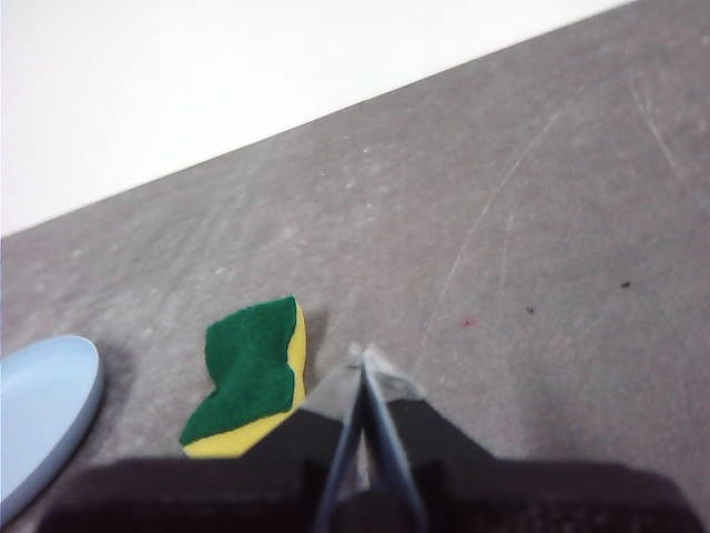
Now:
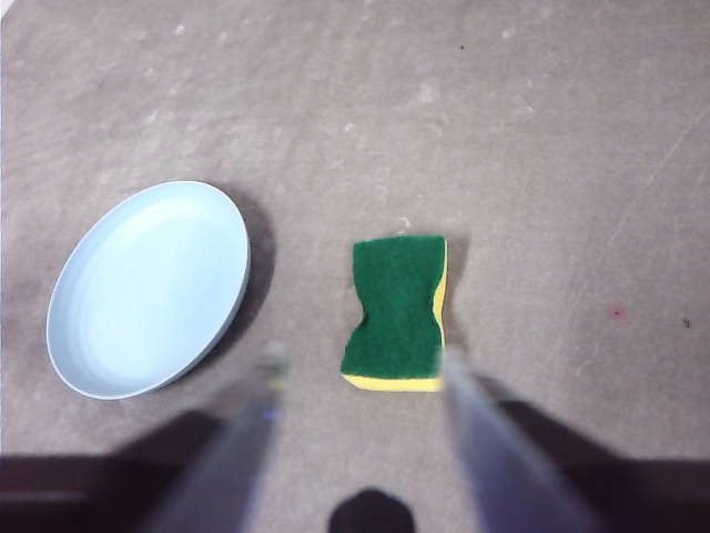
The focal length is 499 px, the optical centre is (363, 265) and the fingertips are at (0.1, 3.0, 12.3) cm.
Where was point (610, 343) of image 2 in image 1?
[467, 347]
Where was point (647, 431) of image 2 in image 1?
[521, 407]
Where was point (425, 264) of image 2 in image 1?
[276, 321]
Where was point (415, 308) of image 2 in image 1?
[265, 357]
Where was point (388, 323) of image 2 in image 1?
[236, 378]
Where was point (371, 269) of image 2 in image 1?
[221, 340]
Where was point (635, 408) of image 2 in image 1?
[503, 391]
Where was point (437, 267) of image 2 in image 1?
[289, 320]
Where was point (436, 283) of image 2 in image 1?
[289, 336]
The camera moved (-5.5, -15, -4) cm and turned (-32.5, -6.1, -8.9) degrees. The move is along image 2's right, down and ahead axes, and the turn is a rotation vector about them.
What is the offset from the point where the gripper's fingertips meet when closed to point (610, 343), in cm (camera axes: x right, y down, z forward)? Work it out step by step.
Same point in image 1: (467, 347)
Lens distortion: small
Corrected for the turn = (467, 347) rotated by (32.5, 6.1, 8.9) degrees = (542, 73)
Disparity in y = 73 − 343 = -270 px
Pixels from centre = 73 − 265 = -192 px
Depth = (focal length × move down − pixels from centre × move ahead) / disparity = (499 × (-15) − (-192) × (-4)) / (-270) = (-7485 − 768) / (-270) = -8253 / (-270) = 30.6 cm
Right of the camera = (x − centre x) × depth / focal length = (610 − 363) × 30.6 / 499 = 15.1 cm
Down from the camera = (y − centre y) × depth / focal length = (343 − 265) × 30.6 / 499 = 4.8 cm
From the fingertips = (right, down, depth) − fingertips = (15.1, 4.8, 30.6) − (0.1, 3.0, 12.3) = (15.0, 1.8, 18.3) cm
Would the fingertips close on that exact spot? no
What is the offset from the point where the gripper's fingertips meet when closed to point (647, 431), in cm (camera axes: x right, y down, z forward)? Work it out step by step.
Same point in image 1: (521, 407)
Lens distortion: small
Corrected for the turn = (521, 407) rotated by (32.5, 6.1, 8.9) degrees = (579, 145)
Disparity in y = 145 − 431 = -286 px
Pixels from centre = 145 − 265 = -120 px
Depth = (focal length × move down − pixels from centre × move ahead) / disparity = (499 × (-15) − (-120) × (-4)) / (-286) = (-7485 − 480) / (-286) = -7965 / (-286) = 27.8 cm
Right of the camera = (x − centre x) × depth / focal length = (647 − 363) × 27.8 / 499 = 15.8 cm
Down from the camera = (y − centre y) × depth / focal length = (431 − 265) × 27.8 / 499 = 9.2 cm
From the fingertips = (right, down, depth) − fingertips = (15.8, 9.2, 27.8) − (0.1, 3.0, 12.3) = (15.7, 6.2, 15.5) cm
Would the fingertips close on that exact spot? no
